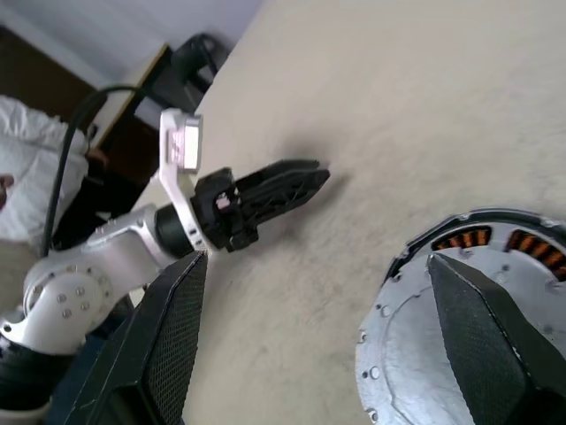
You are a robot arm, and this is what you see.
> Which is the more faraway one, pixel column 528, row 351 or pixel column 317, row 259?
pixel column 317, row 259
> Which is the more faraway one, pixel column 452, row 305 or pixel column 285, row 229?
pixel column 285, row 229
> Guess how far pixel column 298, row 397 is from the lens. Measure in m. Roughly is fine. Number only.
0.21
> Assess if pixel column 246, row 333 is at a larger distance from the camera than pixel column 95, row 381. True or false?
true
